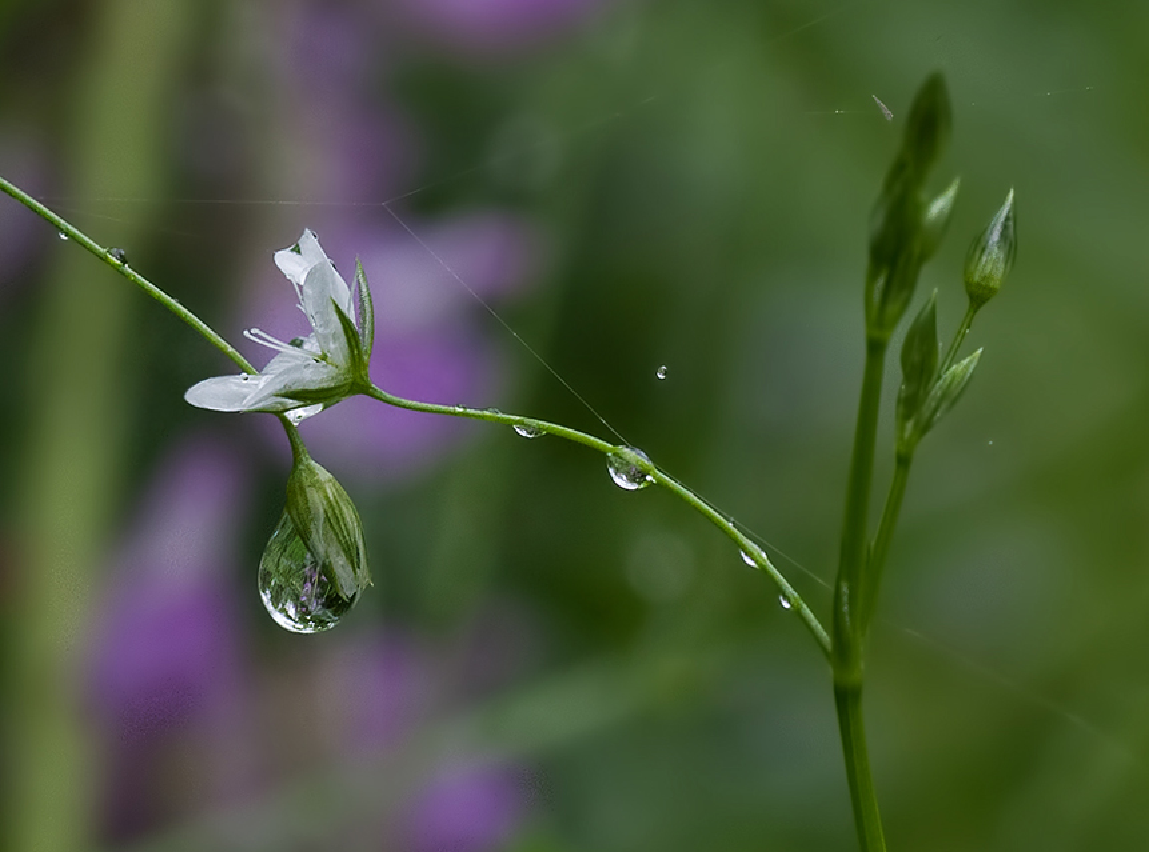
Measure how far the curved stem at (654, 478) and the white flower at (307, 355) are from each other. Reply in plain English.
As the crow flies, the curved stem at (654, 478) to the white flower at (307, 355) is 13 mm.
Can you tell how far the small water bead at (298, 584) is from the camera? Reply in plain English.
Along the camera's viewing axis, the small water bead at (298, 584) is 58 mm out.
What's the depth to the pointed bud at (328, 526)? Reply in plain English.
The pointed bud at (328, 526) appears at a camera distance of 57 mm.
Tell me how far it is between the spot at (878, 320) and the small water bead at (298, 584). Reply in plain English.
The actual distance between the spot at (878, 320) and the small water bead at (298, 584) is close to 24 mm.
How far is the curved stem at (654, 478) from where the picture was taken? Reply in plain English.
The camera is separated from the curved stem at (654, 478) by 54 mm.
